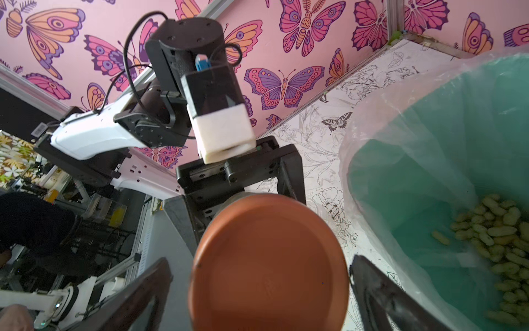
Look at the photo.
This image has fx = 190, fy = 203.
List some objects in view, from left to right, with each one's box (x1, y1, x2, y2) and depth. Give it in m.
- green bin with plastic liner: [340, 46, 529, 331], 0.209 m
- peanut: [431, 230, 450, 246], 0.311 m
- peanut: [450, 222, 471, 231], 0.312 m
- peanut: [471, 215, 485, 224], 0.287 m

